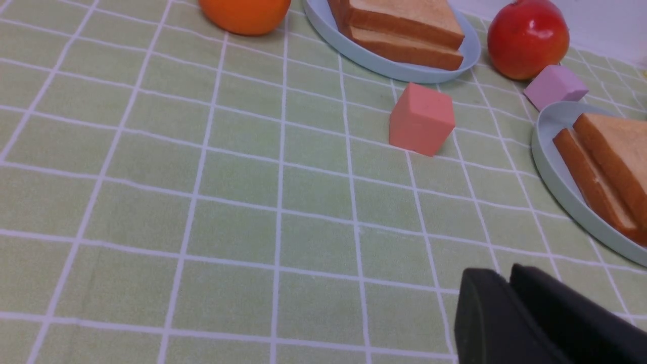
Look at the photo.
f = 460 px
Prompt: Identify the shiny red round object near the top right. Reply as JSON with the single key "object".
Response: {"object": "a round red fruit or vegetable, possibly an apple or a tomato"}

Prompt: Estimate the camera's range to point (543, 296).
Response: 9.9 centimetres.

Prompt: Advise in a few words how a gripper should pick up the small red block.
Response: Grip two opposite sides, then lift straight up.

Prompt: Which sits closer to the camera, point (610, 241) or point (69, 349), in this frame?
Response: Point (69, 349).

Prompt: What's the distance to point (56, 85) from the camera position?
Response: 27.0 centimetres.

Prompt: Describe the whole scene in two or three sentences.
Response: A pale green surface marked with a grid of white lines fills most of the view, with the dark gripper at the lower right. Along the far and right edges are two plates holding what look like slices of bread or sandwiches, a shiny red round object and part of an orange one. There are also two small blocks, one red and one pinkish purple.

